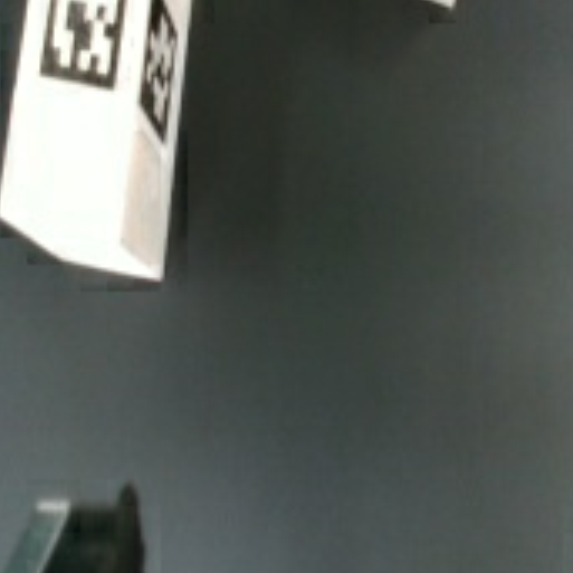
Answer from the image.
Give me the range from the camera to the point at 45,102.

13.5 cm

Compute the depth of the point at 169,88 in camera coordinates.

15.2 cm

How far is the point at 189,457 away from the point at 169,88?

5.9 cm

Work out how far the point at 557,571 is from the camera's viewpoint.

13.8 cm

